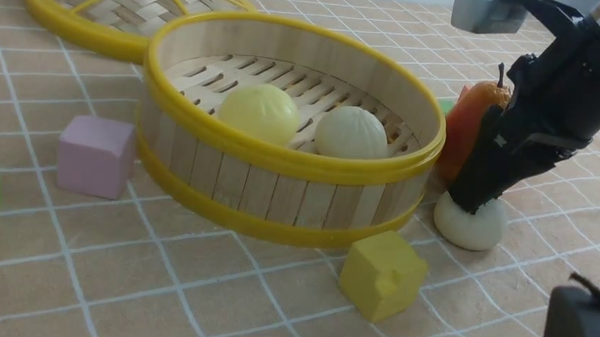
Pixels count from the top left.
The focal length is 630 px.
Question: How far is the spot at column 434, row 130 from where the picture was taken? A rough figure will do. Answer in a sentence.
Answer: The distance from the camera to the spot at column 434, row 130 is 18 inches.

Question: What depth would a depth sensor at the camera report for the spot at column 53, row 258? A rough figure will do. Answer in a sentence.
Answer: The spot at column 53, row 258 is at a depth of 14 inches.

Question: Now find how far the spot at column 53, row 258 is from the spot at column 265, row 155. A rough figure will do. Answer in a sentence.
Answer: In the real scene, the spot at column 265, row 155 and the spot at column 53, row 258 are separated by 5 inches, point to point.

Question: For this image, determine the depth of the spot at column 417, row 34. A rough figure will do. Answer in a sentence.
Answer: Measured from the camera, the spot at column 417, row 34 is 33 inches away.

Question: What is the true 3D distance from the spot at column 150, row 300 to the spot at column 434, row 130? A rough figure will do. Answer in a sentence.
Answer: Taking depth into account, the spot at column 150, row 300 and the spot at column 434, row 130 are 9 inches apart.

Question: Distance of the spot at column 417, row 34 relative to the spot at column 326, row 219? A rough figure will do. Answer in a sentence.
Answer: The spot at column 326, row 219 and the spot at column 417, row 34 sit about 20 inches from each other.

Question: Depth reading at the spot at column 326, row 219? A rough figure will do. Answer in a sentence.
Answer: The camera depth at the spot at column 326, row 219 is 16 inches.

